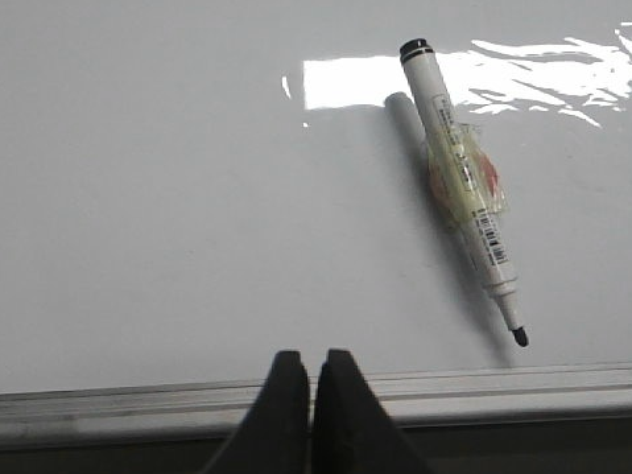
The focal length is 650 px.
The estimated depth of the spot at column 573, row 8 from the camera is 12.8 inches.
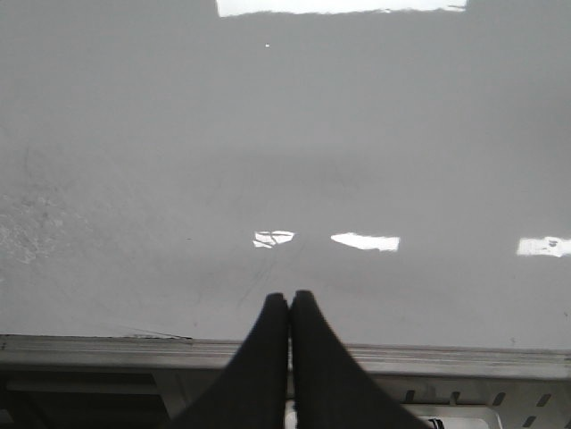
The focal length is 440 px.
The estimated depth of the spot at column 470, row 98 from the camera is 11.4 inches.
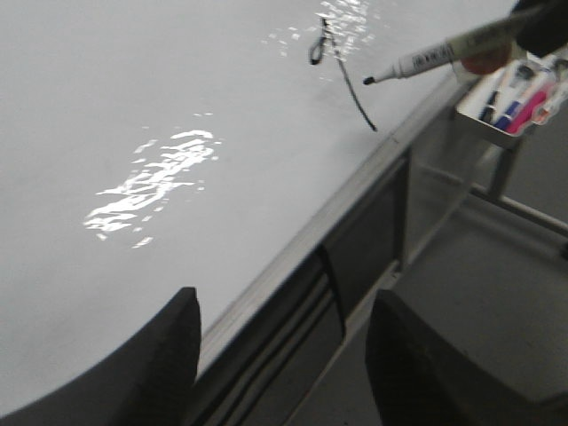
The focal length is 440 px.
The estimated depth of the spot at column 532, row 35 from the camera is 9.6 inches.
